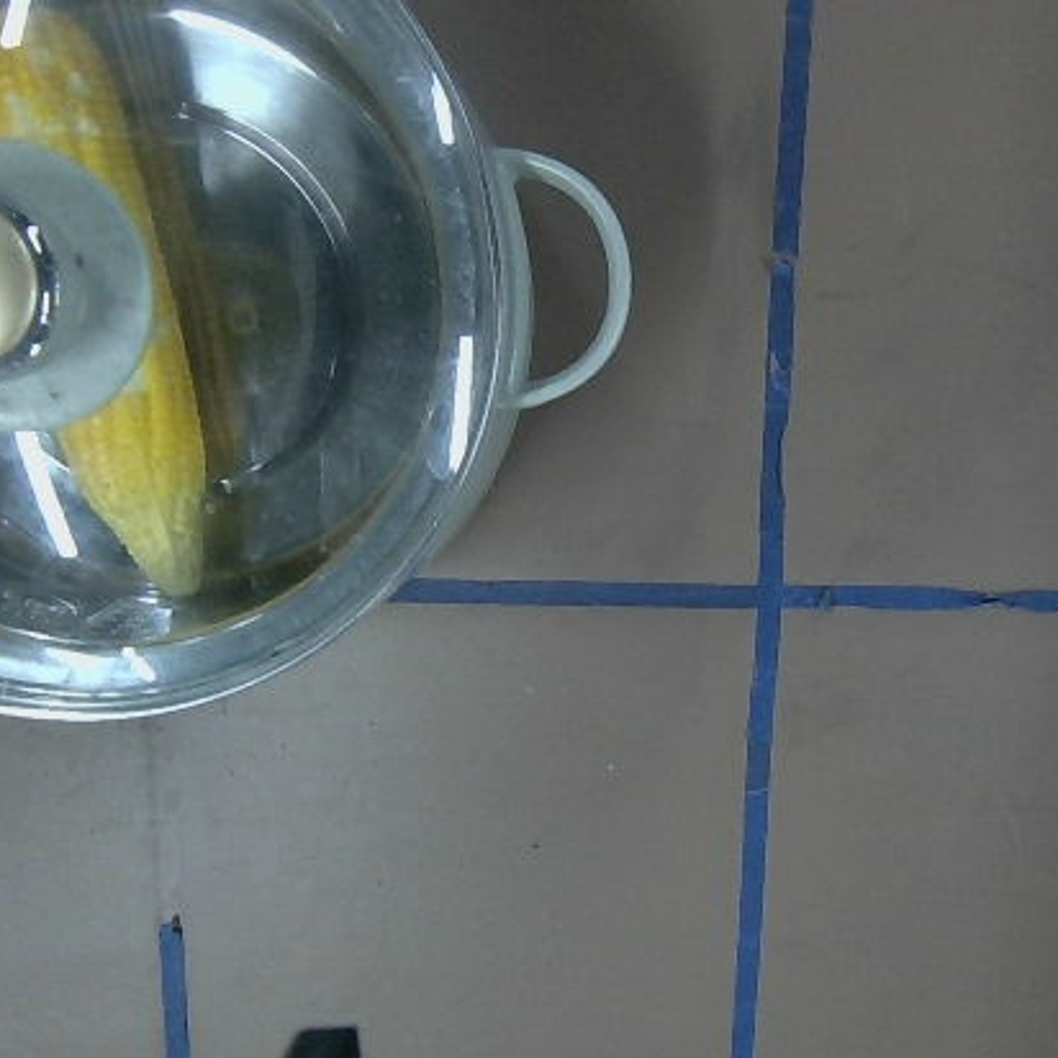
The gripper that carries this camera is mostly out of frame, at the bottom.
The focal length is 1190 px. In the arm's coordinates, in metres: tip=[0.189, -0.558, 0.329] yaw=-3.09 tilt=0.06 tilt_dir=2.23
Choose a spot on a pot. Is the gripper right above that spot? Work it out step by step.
Pot: at (101, 537)
Where the gripper would land: (632, 645)
Gap right in the picture ~ -0.175 m
Gap up in the picture ~ 0.054 m
Picture right, in the arm's axes = (cos(yaw), sin(yaw)) = (cos(-3.09), sin(-3.09)) = (-0.999, -0.052)
Picture up, in the arm's axes = (-sin(yaw), cos(yaw)) = (0.052, -0.999)
Move = gap right * picture right + gap up * picture up = -0.175 * (-0.999, -0.052) + 0.054 * (0.052, -0.999) = (0.178, -0.045) m
New position = tip + move = (0.189, -0.558) + (0.178, -0.045) = (0.367, -0.603) m
Distance to move = sqrt(0.178**2 + (-0.045)**2) = 0.184 m
Lined up (within 0.02 m)? 0.184 >= 0.02, so no
